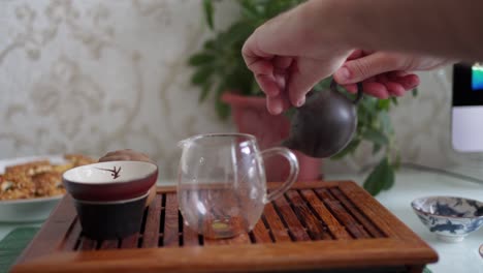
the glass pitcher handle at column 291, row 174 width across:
1.3 inches.
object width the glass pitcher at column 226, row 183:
3.7 inches.
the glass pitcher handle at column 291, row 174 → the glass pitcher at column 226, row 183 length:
2.3 inches.
